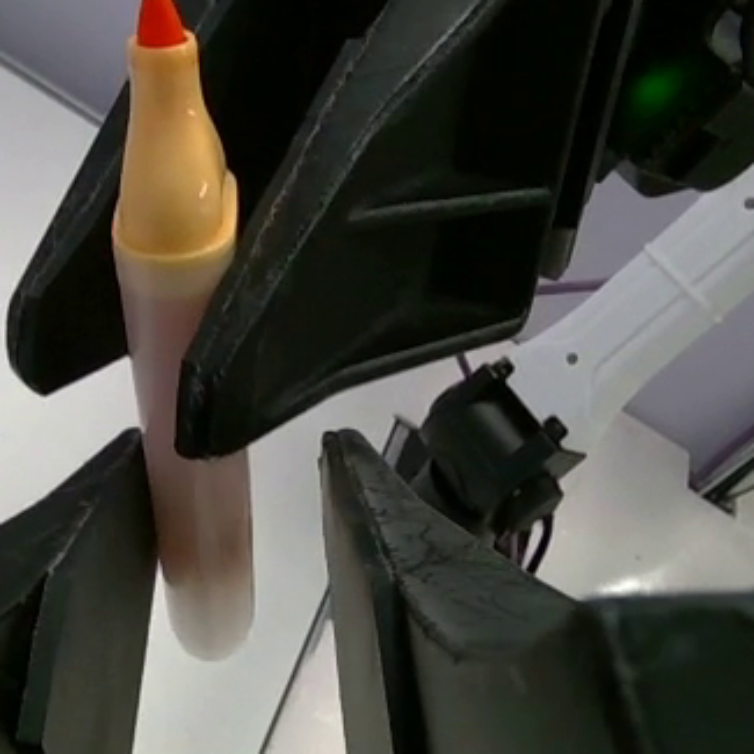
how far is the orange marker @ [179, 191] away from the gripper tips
5.9 cm.
